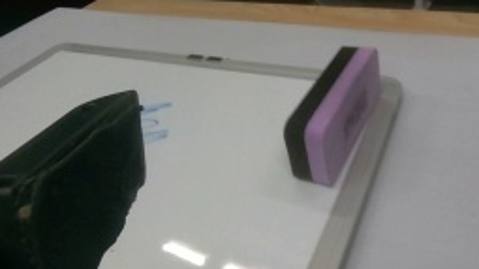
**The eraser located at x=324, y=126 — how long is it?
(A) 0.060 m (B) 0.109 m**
B

